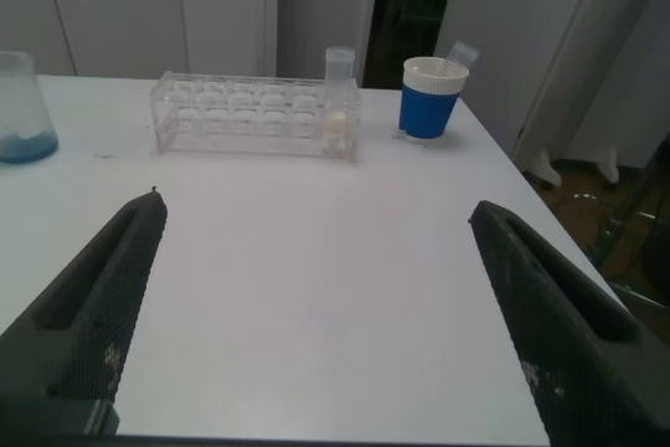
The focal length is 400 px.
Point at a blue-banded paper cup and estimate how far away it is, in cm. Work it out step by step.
Pixel: (429, 93)
Edge pixels: (430, 138), (437, 57)
Size in the image = √((437 − 430)² + (138 − 57)²) = 81 px
Real size ≈ 10.2 cm
Depth = focal length × real size / size in the image = 400 × 10.2 / 81 = 50.4 cm
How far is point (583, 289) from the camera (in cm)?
8.5
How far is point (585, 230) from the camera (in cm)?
150.1
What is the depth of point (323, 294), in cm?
32.1
